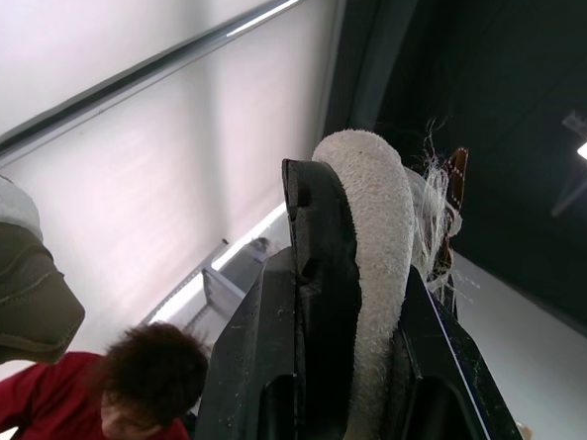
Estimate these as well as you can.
Looking at this photo, what's the depth of the spot at (341, 338)?
That's 2.7 inches.
Which is closer to the camera if you compare the spot at (349, 299) and the spot at (157, 72)?
The spot at (349, 299) is closest.
Let me check the distance from the spot at (157, 72) to the spot at (349, 299).
The distance is about 49.4 inches.
How far is the spot at (259, 292) from me, looking through this camera?
It's 2.9 inches away.
closer one? the spot at (373, 226) / the spot at (28, 199)
It looks like the spot at (373, 226) is nearer.
Any idea how far the spot at (41, 247) is from the spot at (373, 226)?
Just about 8.3 inches.
